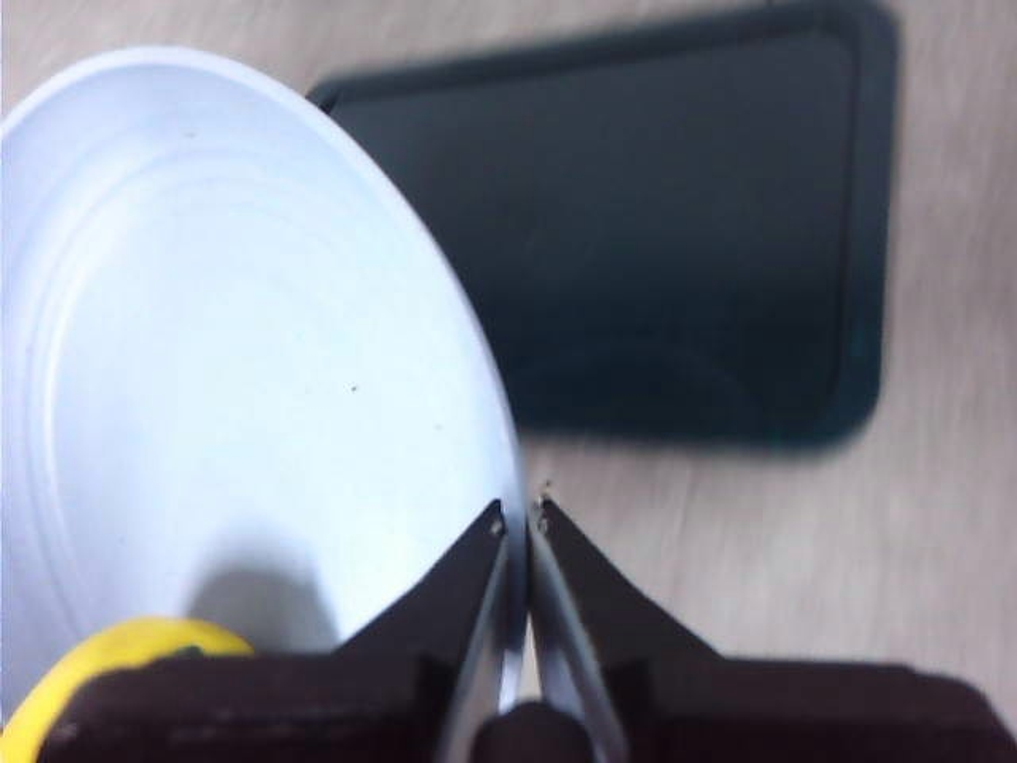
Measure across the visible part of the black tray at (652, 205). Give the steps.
Physical size ≈ 16.5 cm
Edge pixels: (598, 37), (665, 436)
Size in the image = √((665 − 598)² + (436 − 37)²) = 405 px
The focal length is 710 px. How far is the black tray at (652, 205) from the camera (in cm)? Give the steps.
Depth = focal length × physical size / size in the image = 710 × 16.5 / 405 = 28.9 cm
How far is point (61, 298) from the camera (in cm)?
19.1
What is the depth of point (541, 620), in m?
0.113
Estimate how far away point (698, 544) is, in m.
0.260
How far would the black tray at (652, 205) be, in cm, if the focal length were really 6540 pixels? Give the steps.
Depth = focal length × physical size / size in the image = 6540 × 16.5 / 405 = 266.4 cm
